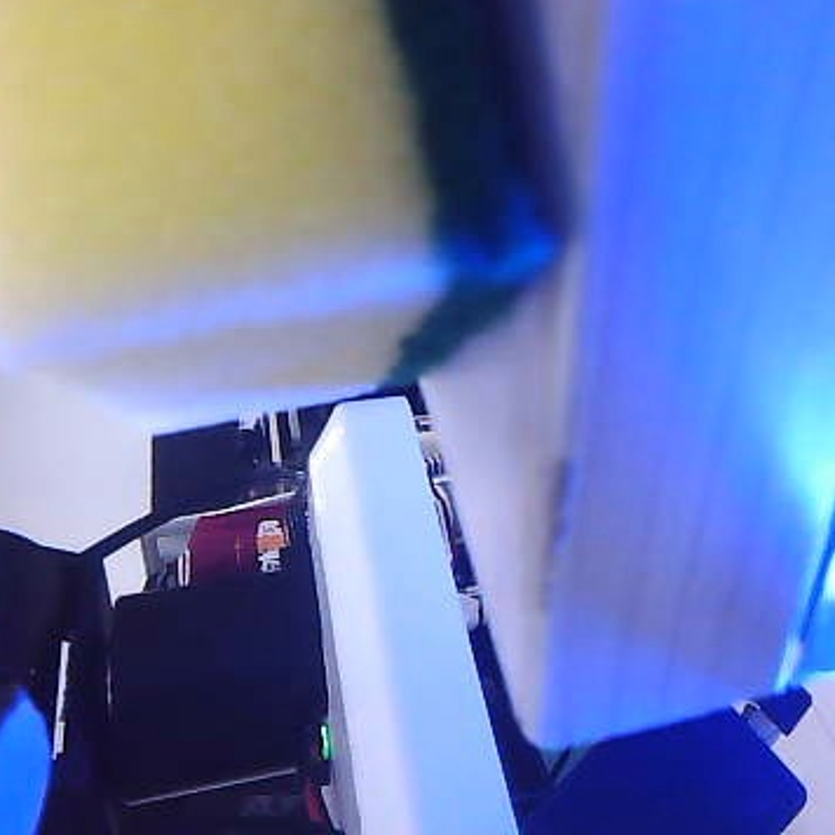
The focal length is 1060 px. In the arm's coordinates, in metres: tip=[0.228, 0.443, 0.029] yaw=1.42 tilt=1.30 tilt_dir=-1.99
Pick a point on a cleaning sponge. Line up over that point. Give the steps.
Cleaning sponge: at (174, 62)
Where the gripper would land: (731, 637)
Error right in the picture ≈ 0.016 m (measured parallel to the ground, though from here the point appears left of the landing spot)
Error up in the picture ≈ 0.056 m
Picture right, in the arm's axes = (cos(yaw), sin(yaw)) = (cos(1.42), sin(1.42)) = (0.150, 0.989)
Picture up, in the arm's axes = (-sin(yaw), cos(yaw)) = (-0.989, 0.150)
Move = error right * picture right + error up * picture up = 0.016 * (0.150, 0.989) + 0.056 * (-0.989, 0.150) = (-0.053, 0.024) m
Target = tip + move = (0.228, 0.443) + (-0.053, 0.024) = (0.175, 0.467) m
Length of the move = sqrt((-0.053)^2 + 0.024^2) = 0.058 m
Lined up before the move (within 0.02 m)? 0.058 >= 0.02, so no
